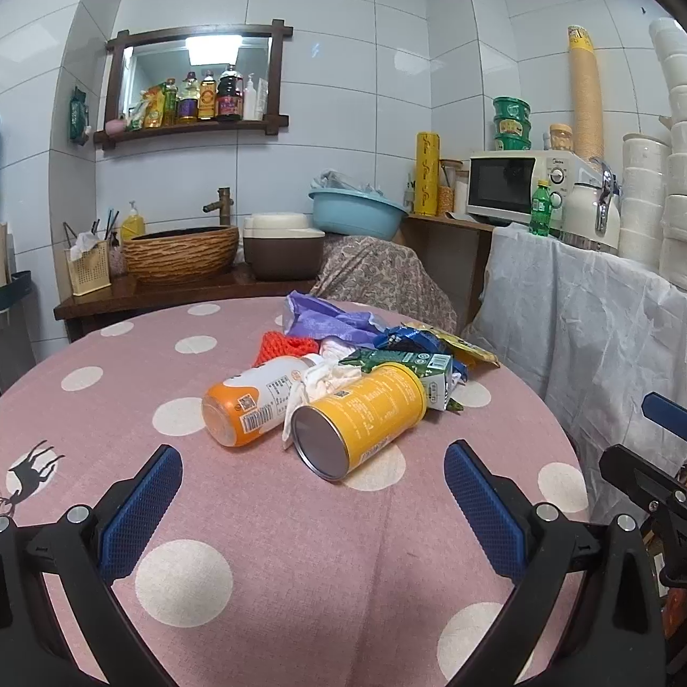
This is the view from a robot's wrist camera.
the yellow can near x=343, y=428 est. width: 6.0 centimetres
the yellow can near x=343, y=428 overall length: 12.8 centimetres
